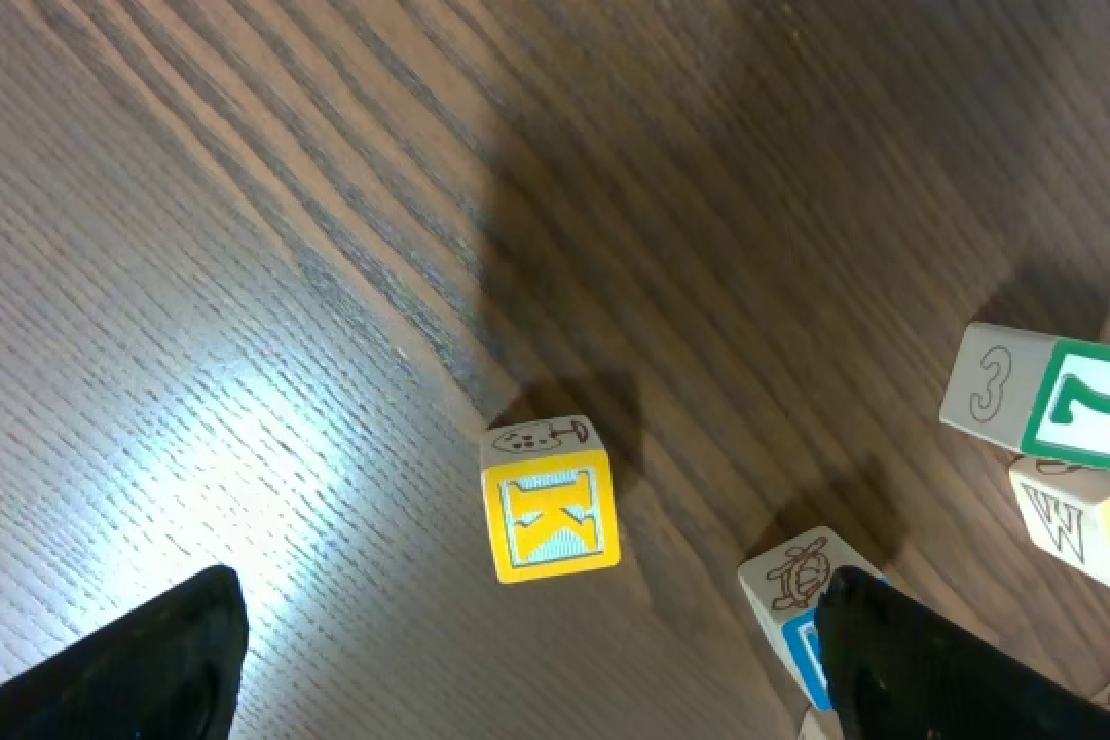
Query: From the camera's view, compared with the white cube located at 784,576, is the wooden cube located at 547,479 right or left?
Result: Left
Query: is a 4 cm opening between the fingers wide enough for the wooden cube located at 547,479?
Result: Yes
